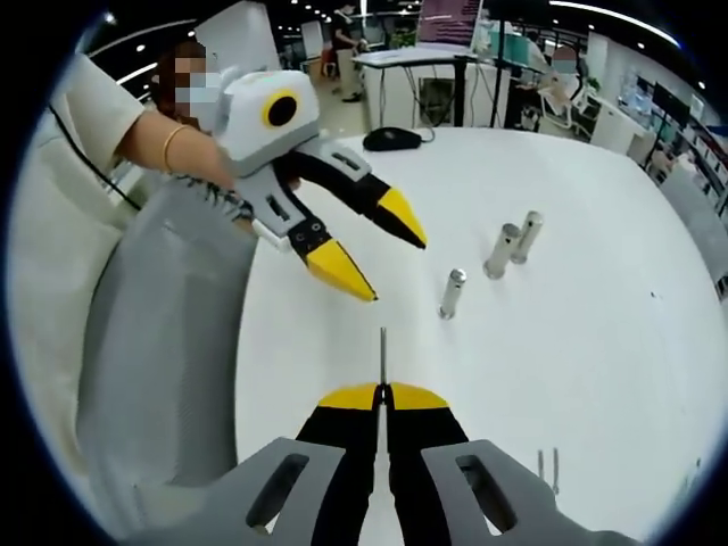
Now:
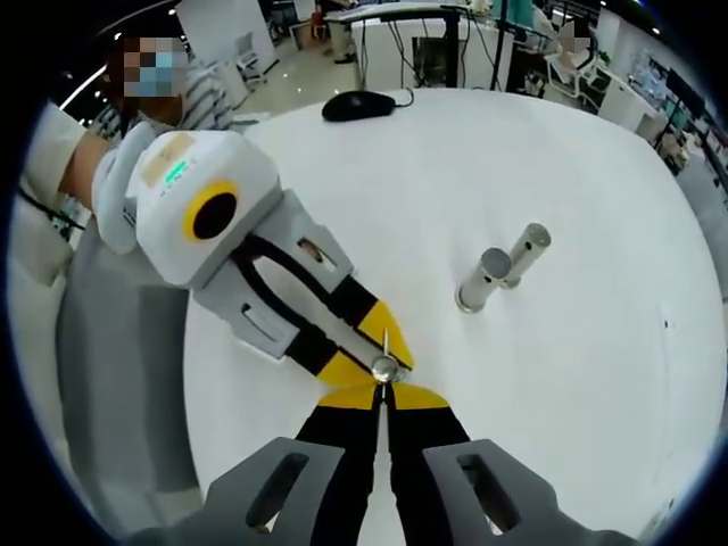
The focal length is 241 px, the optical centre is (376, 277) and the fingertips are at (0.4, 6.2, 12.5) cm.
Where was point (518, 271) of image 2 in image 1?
[526, 247]
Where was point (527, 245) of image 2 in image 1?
[529, 223]
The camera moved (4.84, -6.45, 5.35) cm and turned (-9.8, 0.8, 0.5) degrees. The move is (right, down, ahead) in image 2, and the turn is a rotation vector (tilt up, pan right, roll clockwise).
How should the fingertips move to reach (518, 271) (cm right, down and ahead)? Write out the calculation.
In image 1: (526, 247)
Lens distortion: too large to triangulate
Estimated depth: about 15.9 cm
Right of the camera: about 10.7 cm
Down from the camera: about -0.5 cm
Offset = (right, down, depth) - fingertips = (10.7, -0.5, 15.9) - (0.4, 6.2, 12.5) = (10.3, -6.7, 3.4) cm
Would closing now pinch that exact spot? no
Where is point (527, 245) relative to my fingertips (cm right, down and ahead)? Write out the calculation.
In image 1: (529, 223)
Lens distortion: too large to triangulate
Estimated depth: about 13.3 cm
Right of the camera: about 9.8 cm
Down from the camera: about -2.1 cm
Offset = (right, down, depth) - fingertips = (9.8, -2.1, 13.3) - (0.4, 6.2, 12.5) = (9.4, -8.3, 0.8) cm
Would closing now pinch that exact spot? no
